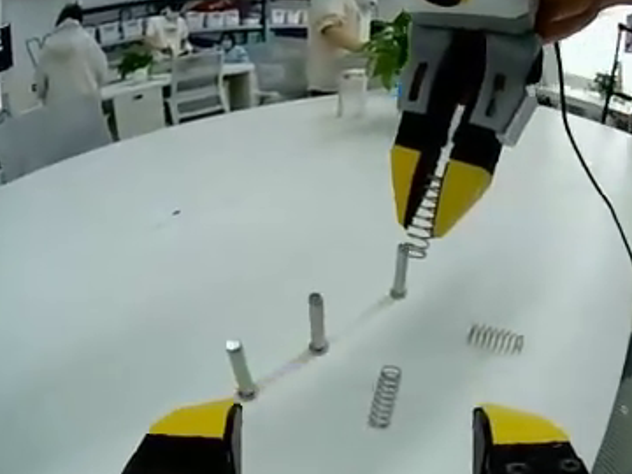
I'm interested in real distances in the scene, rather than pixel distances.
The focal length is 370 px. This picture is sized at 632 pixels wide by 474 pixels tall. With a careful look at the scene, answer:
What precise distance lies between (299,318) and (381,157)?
1.611ft

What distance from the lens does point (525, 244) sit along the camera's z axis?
0.44 m

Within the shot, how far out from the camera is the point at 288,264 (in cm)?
42.3

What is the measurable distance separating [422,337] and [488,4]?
272 millimetres

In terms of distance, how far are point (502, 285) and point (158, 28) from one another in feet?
15.78

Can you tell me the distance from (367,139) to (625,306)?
2.214 ft

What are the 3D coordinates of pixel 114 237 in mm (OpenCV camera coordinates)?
(-295, 1, 485)

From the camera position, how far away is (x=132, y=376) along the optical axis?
281 mm

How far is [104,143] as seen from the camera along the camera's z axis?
1.16 meters

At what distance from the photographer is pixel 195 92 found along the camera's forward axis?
284.4 centimetres

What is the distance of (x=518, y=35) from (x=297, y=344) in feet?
0.94

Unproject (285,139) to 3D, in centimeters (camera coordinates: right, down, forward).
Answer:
(-7.7, -23.3, 87.0)

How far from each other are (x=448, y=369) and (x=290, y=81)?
2.90 meters

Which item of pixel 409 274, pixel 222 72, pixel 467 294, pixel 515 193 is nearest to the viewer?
pixel 467 294

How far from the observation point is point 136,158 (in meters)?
0.81

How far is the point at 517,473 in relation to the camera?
62mm

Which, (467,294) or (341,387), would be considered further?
(467,294)

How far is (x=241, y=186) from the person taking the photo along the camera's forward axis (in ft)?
2.04

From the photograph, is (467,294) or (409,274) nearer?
(467,294)

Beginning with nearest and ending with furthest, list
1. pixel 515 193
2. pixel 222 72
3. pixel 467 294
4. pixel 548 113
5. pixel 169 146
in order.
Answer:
pixel 467 294 → pixel 515 193 → pixel 169 146 → pixel 548 113 → pixel 222 72

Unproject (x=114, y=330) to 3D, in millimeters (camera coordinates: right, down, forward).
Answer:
(-206, 93, 328)

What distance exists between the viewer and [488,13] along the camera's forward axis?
0.488ft
